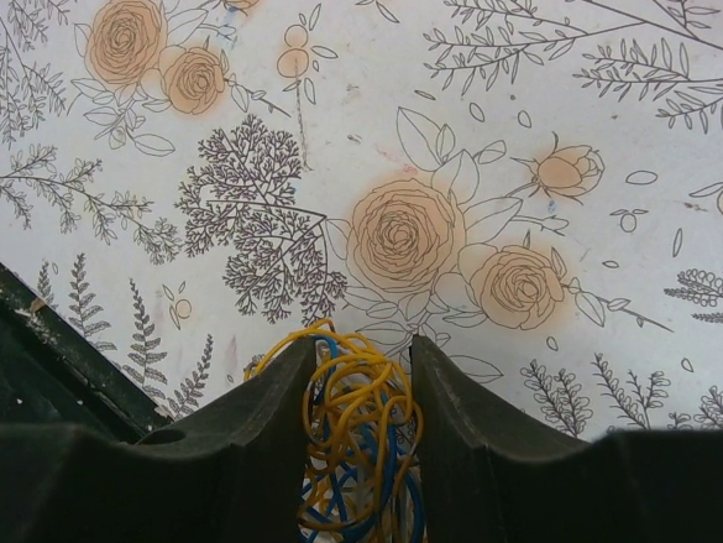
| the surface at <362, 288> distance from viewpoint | 16.9 cm |
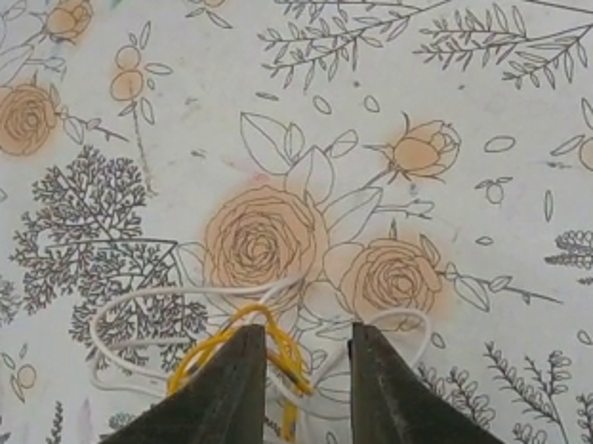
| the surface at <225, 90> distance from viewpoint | 24.1 cm |
